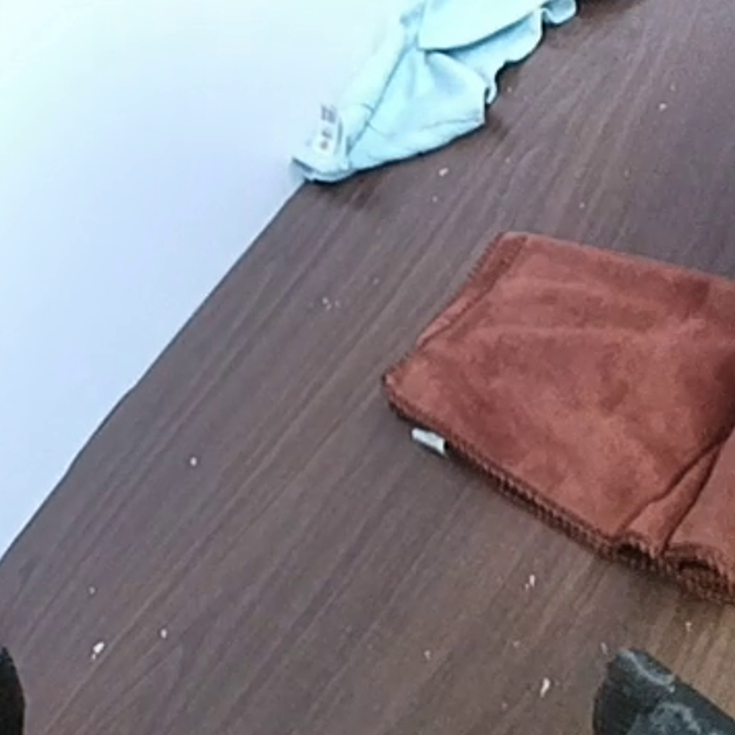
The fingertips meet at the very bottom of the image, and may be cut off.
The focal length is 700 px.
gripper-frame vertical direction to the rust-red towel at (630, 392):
down
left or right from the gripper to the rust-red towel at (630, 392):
right
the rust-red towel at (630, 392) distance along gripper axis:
0.194 m
